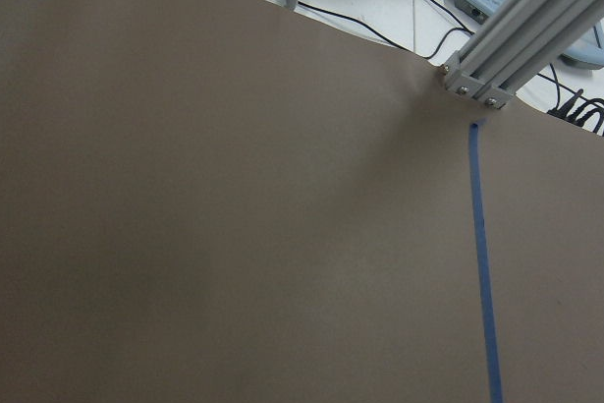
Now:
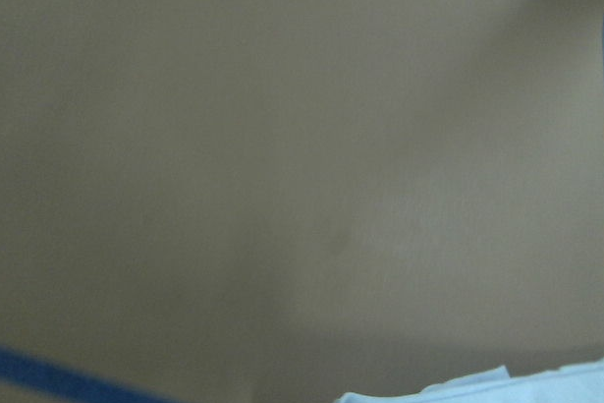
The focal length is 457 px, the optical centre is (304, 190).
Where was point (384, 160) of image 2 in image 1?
[305, 202]
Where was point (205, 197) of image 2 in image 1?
[156, 253]
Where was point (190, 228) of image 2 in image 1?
[145, 282]
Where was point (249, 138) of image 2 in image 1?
[189, 196]
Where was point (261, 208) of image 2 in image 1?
[205, 257]
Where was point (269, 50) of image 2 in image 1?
[199, 116]
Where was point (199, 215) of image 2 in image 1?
[152, 270]
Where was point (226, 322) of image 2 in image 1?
[183, 358]
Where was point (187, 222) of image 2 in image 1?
[142, 277]
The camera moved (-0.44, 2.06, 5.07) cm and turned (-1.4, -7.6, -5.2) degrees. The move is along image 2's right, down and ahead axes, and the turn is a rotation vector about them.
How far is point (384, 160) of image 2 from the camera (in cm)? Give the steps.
In image 1: (305, 202)
Lens distortion: small
Without the rotation = (305, 202) rotated by (1.4, 7.6, 5.2) degrees = (365, 194)
Parallax in y = 194 − 160 = 34 px
Pixels from centre = 194 − 190 = 4 px
Depth = (focal length × move down − pixels from centre × move ahead) / parallax = (457 × 2.06 − 4 × 5.07) / 34 = (941.42 − 20.28) / 34 = 921.14 / 34 = 27.1 cm
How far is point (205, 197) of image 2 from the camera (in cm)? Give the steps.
In image 1: (156, 253)
Lens distortion: small
Without the rotation = (156, 253) rotated by (1.4, 7.6, 5.2) degrees = (216, 229)
Parallax in y = 229 − 197 = 32 px
Pixels from centre = 229 − 190 = 39 px
Depth = (focal length × move down − pixels from centre × move ahead) / parallax = (457 × 2.06 − 39 × 5.07) / 32 = (941.42 − 197.73) / 32 = 743.69 / 32 = 23.2 cm
